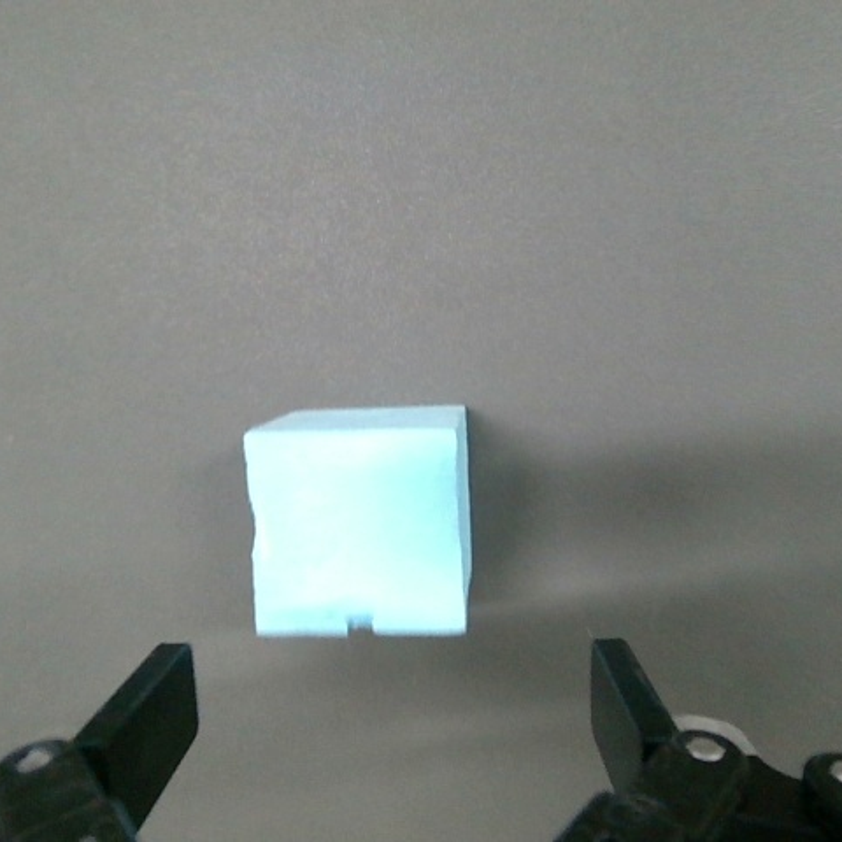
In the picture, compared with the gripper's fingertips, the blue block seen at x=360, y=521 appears higher.
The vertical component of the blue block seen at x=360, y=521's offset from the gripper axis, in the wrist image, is 3.3 cm up.
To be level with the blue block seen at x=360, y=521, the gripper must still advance 3.2 cm.
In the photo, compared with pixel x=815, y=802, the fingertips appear higher.
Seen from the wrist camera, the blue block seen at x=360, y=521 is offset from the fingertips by 1.2 cm left.
